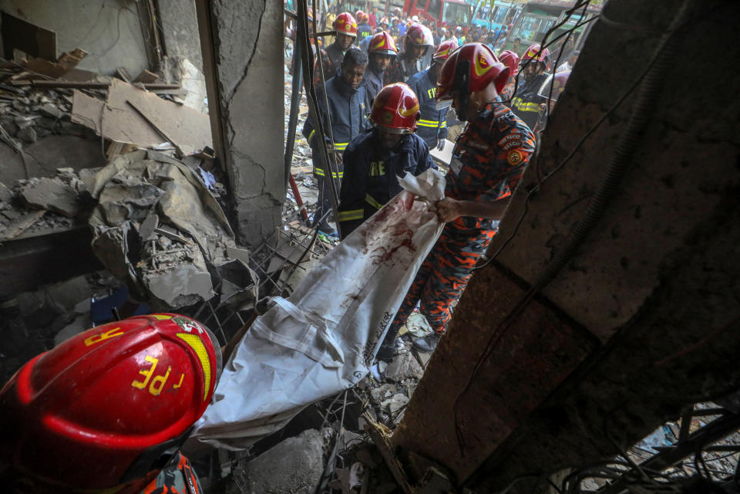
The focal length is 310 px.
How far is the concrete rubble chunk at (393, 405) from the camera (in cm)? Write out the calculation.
Edge pixels: (383, 411), (407, 396)
True size ≈ 24.5 cm
Size in pixels = √((407 − 383)² + (411 − 396)²) = 28 px
Depth = focal length × true size ÷ size in pixels = 310 × 24.5 ÷ 28 = 271.2 cm
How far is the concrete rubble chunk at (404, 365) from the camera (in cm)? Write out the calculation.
Edge pixels: (384, 370), (423, 370)
True size ≈ 37.9 cm
Size in pixels = 423 − 384 = 39 px
Depth = focal length × true size ÷ size in pixels = 310 × 37.9 ÷ 39 = 301.3 cm
